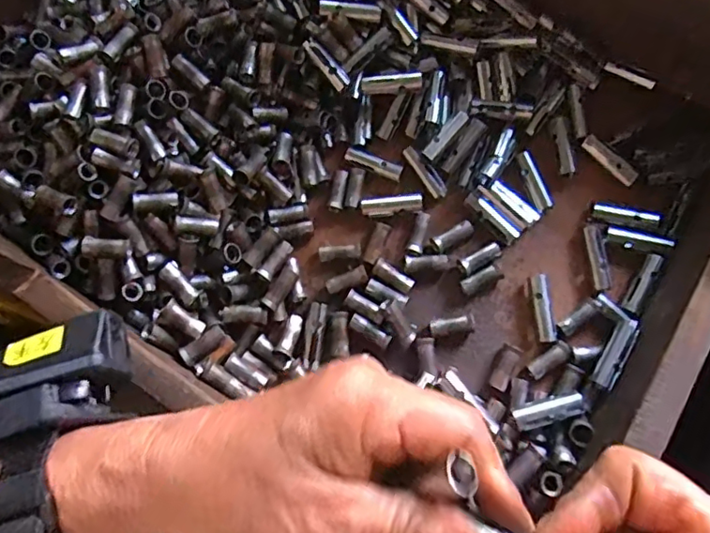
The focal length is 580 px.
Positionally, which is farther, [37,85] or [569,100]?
[569,100]

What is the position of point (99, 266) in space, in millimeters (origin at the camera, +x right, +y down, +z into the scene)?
(-141, -2, 317)

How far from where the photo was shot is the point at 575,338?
34.2cm

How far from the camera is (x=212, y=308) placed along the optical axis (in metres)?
0.335

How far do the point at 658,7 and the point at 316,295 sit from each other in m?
0.265

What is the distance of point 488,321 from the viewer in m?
0.344

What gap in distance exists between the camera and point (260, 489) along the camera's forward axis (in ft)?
0.669

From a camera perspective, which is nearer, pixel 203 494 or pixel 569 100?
pixel 203 494

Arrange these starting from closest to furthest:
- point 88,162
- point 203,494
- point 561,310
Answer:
point 203,494, point 88,162, point 561,310

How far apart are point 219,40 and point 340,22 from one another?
7.5 cm

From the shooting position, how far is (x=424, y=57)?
13.99 inches

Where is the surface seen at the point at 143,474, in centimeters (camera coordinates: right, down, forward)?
(-7.6, 7.1, 21.5)

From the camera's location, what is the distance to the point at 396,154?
35.9cm

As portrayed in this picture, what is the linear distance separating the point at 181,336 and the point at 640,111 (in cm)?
31.4

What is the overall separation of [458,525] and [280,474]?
6.0 cm

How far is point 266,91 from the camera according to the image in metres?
0.340

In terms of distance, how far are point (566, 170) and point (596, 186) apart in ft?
0.067

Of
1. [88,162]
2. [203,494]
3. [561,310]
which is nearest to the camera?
[203,494]

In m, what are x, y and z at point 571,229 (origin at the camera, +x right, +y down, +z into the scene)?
(0.129, -0.025, 0.351)

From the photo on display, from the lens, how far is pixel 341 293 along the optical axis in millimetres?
344

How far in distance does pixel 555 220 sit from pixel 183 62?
242mm

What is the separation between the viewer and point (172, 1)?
0.318 metres
